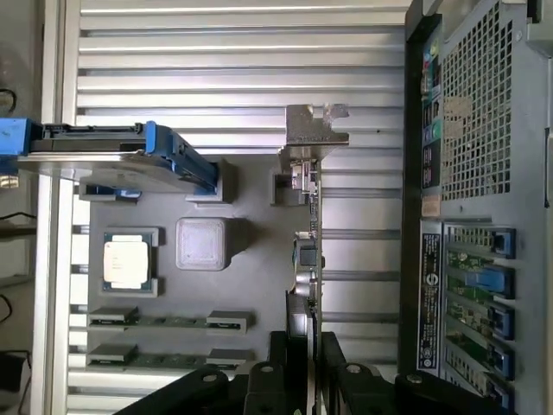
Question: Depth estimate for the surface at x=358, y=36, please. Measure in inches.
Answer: Close to 12.5 in.

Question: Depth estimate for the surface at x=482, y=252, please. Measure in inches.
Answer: Close to 8.2 in.

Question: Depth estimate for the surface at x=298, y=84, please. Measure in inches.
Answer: Close to 12.6 in.

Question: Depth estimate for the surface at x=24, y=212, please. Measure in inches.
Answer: Close to 43.8 in.

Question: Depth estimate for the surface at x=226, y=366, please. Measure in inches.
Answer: Close to 11.3 in.

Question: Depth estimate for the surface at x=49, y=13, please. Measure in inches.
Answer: Close to 13.5 in.

